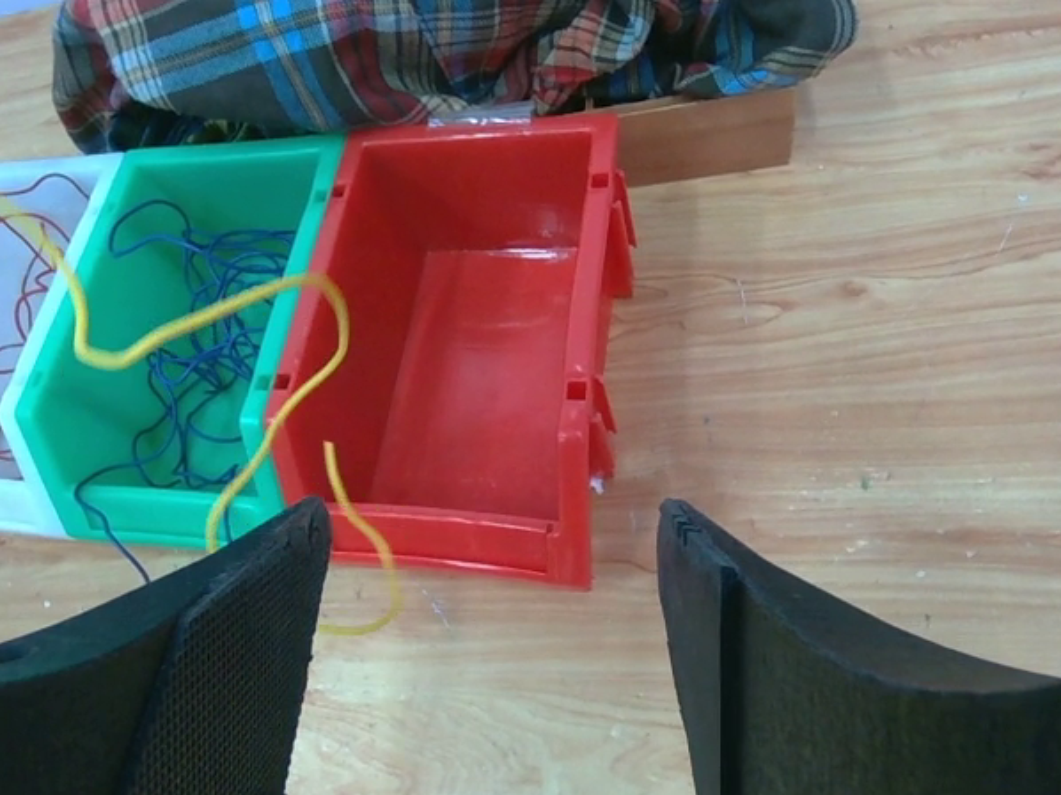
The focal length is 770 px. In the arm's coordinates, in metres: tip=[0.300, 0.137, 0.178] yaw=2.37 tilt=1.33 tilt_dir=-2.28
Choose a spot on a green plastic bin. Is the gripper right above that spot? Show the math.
Green plastic bin: at (247, 185)
Spot straight below the gripper: (620, 658)
Offset right in the image ≈ -0.158 m
Offset up in the image ≈ 0.212 m
Image right, in the arm's axes = (cos(yaw), sin(yaw)) = (cos(2.37), sin(2.37)) = (-0.717, 0.697)
Image up, in the arm's axes = (-sin(yaw), cos(yaw)) = (-0.697, -0.717)
Move = offset right × image right + offset up × image up = -0.158 × (-0.717, 0.697) + 0.212 × (-0.697, -0.717) = (-0.034, -0.262) m
New position = tip + move = (0.300, 0.137) + (-0.034, -0.262) = (0.266, -0.125) m
Length of the move = √((-0.034)² + (-0.262)²) = 0.264 m
Lined up (within 0.02 m)? 0.264 ≥ 0.02, so no
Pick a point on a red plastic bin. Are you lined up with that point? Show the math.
Red plastic bin: at (478, 238)
Spot straight below the gripper: (620, 658)
Offset right in the image ≈ -0.058 m
Offset up in the image ≈ 0.199 m
Image right, in the arm's axes = (cos(yaw), sin(yaw)) = (cos(2.37), sin(2.37)) = (-0.717, 0.697)
Image up, in the arm's axes = (-sin(yaw), cos(yaw)) = (-0.697, -0.717)
Move = offset right × image right + offset up × image up = -0.058 × (-0.717, 0.697) + 0.199 × (-0.697, -0.717) = (-0.097, -0.183) m
New position = tip + move = (0.300, 0.137) + (-0.097, -0.183) = (0.203, -0.046) m
Length of the move = √((-0.097)² + (-0.183)²) = 0.207 m
Lined up (within 0.02 m)? 0.207 ≥ 0.02, so no
